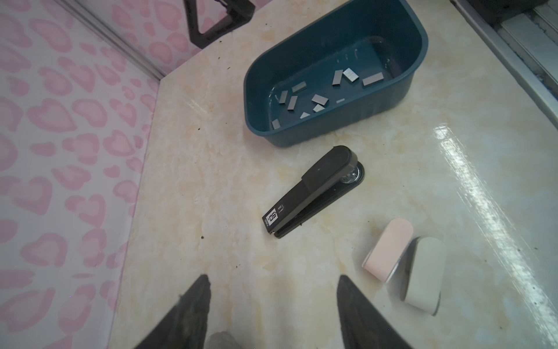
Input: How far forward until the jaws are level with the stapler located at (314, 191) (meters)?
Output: 0.140
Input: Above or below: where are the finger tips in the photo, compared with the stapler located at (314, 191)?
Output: below
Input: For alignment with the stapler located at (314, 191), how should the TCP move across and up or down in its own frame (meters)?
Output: 0.054 right; 0.036 down
